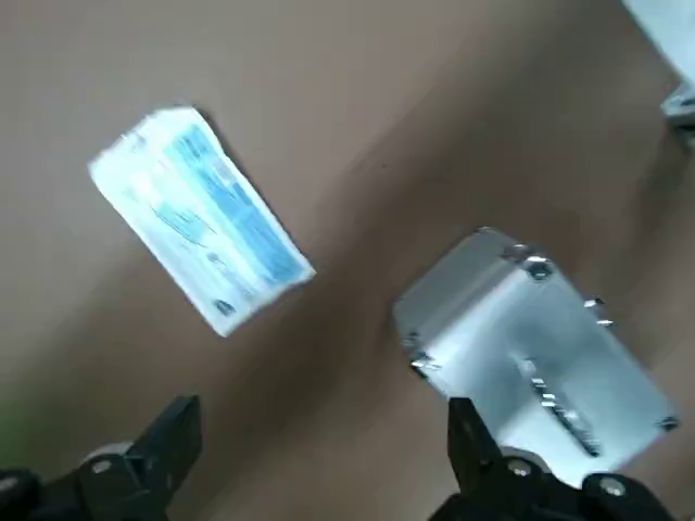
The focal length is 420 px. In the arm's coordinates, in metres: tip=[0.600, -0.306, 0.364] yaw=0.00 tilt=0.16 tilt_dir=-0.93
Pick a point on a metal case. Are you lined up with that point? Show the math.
Metal case: at (497, 330)
Going straight down, the gripper lands at: (318, 233)
Error right in the picture ≈ 0.160 m
Error up in the picture ≈ -0.067 m
Picture right, in the arm's axes = (cos(yaw), sin(yaw)) = (cos(0.00), sin(0.00)) = (1.000, 0.000)
Picture up, in the arm's axes = (-sin(yaw), cos(yaw)) = (0.000, 1.000)
Move = error right × picture right + error up × picture up = 0.160 × (1.000, 0.000) + (-0.067) × (0.000, 1.000) = (0.160, -0.067) m
Goal = tip + move = (0.600, -0.306) + (0.160, -0.067) = (0.760, -0.373) m
Length of the move = √(0.160² + (-0.067)²) = 0.173 m
Lined up (within 0.02 m)? 0.173 ≥ 0.02, so no
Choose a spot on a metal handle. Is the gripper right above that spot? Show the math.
Metal handle: at (551, 398)
Going straight down, the gripper lands at: (318, 233)
Error right in the picture ≈ 0.218 m
Error up in the picture ≈ -0.139 m
Picture right, in the arm's axes = (cos(yaw), sin(yaw)) = (cos(0.00), sin(0.00)) = (1.000, 0.000)
Picture up, in the arm's axes = (-sin(yaw), cos(yaw)) = (0.000, 1.000)
Move = error right × picture right + error up × picture up = 0.218 × (1.000, 0.000) + (-0.139) × (0.000, 1.000) = (0.218, -0.139) m
Goal = tip + move = (0.600, -0.306) + (0.218, -0.139) = (0.818, -0.445) m
Length of the move = √(0.218² + (-0.139)²) = 0.259 m
Lined up (within 0.02 m)? 0.259 ≥ 0.02, so no
